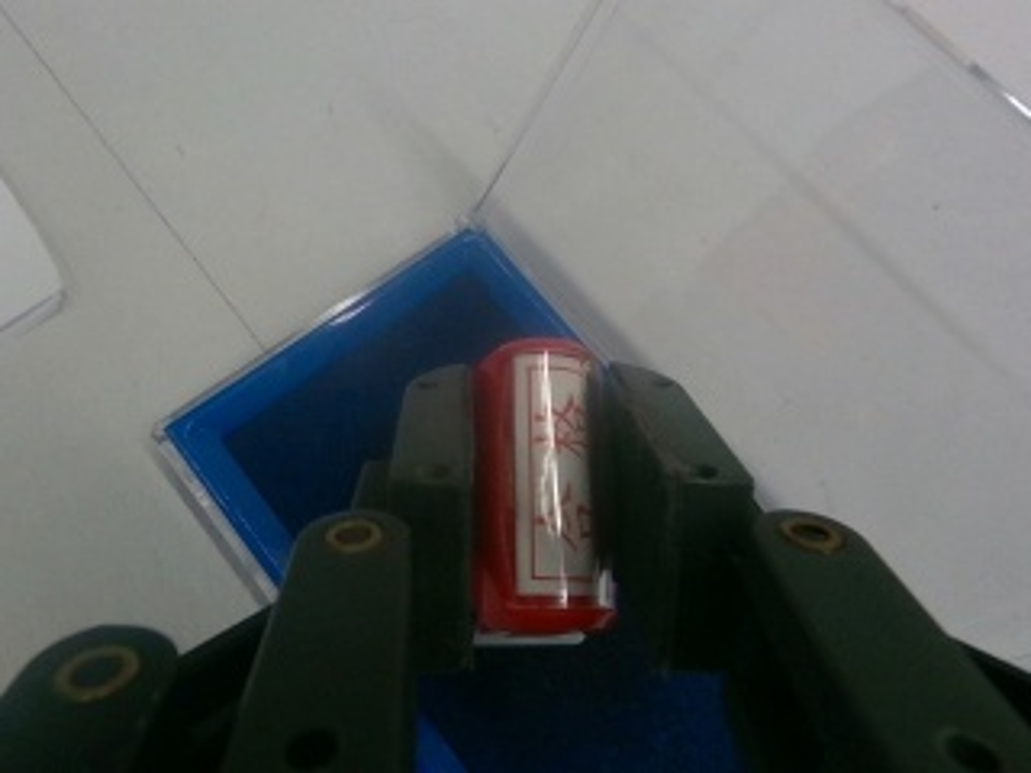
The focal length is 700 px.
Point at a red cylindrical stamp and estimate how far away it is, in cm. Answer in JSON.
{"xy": [546, 594], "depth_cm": 8.4}
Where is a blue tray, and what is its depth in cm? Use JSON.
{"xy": [555, 706], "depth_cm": 13.2}
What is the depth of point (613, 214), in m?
0.19
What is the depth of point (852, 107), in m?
0.21
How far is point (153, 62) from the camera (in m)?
0.19
